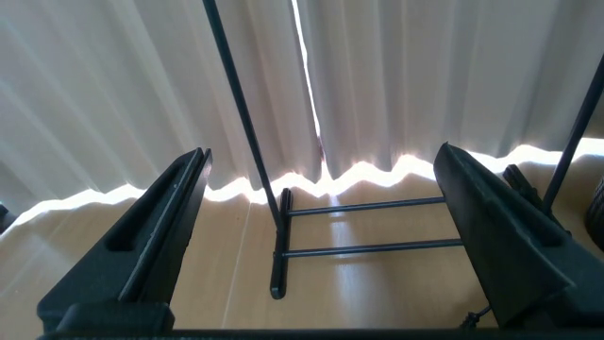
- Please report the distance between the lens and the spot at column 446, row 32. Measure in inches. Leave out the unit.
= 32.3
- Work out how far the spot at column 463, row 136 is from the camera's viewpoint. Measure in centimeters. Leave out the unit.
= 106.5
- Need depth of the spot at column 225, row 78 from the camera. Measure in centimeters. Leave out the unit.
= 95.4
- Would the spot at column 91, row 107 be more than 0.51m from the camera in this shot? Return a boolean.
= True
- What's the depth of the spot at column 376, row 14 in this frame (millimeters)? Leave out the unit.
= 810
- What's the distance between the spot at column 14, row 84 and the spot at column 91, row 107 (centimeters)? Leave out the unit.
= 24.0
